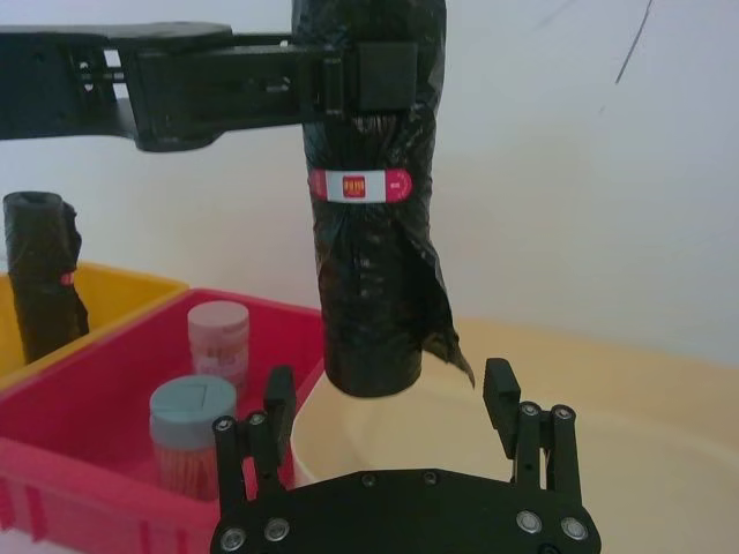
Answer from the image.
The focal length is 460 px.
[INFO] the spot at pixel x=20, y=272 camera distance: 373 millimeters.
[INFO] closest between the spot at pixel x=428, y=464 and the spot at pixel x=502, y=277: The spot at pixel x=428, y=464.
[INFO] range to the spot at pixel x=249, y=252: 536 millimeters.
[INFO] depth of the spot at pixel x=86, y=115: 113 millimeters.
